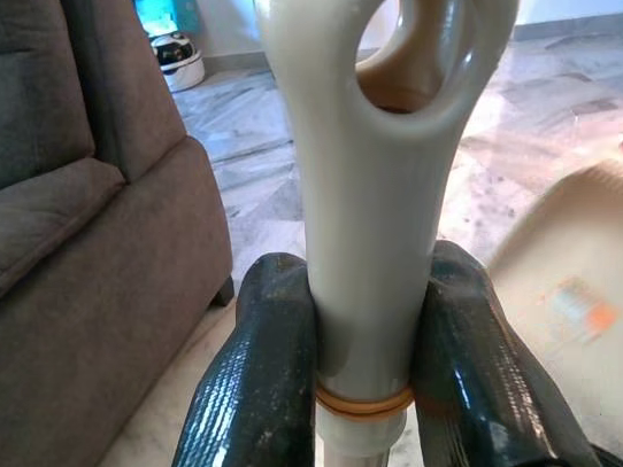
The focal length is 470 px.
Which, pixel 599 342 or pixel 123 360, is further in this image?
pixel 123 360

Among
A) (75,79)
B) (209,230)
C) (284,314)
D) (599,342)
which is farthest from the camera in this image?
(209,230)

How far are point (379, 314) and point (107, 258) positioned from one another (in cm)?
79.7

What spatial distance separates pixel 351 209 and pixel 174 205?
2.913 feet

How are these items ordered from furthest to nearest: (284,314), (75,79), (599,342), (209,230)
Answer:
(209,230)
(75,79)
(599,342)
(284,314)

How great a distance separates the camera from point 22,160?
2.559ft

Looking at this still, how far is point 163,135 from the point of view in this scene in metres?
0.904

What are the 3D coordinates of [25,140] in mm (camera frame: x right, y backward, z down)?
(-461, -772, -150)

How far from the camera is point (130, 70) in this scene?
838 mm

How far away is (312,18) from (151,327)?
90.2 centimetres

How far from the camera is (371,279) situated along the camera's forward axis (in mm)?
71

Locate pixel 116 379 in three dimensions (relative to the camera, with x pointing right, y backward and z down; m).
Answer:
(-0.343, -0.824, 0.257)

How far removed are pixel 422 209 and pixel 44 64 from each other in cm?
85.6

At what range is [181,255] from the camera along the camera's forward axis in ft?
3.099

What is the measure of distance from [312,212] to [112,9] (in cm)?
89.5

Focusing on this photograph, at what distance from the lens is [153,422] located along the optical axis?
0.982m

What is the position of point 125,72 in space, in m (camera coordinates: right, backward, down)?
(-0.323, -0.833, -0.280)

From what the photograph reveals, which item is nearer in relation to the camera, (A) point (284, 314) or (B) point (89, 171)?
(A) point (284, 314)

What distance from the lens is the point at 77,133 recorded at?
79.9 centimetres

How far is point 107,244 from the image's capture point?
792 millimetres

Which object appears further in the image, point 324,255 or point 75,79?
point 75,79

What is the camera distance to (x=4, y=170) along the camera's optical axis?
78.4cm

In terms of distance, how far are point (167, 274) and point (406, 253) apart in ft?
2.945
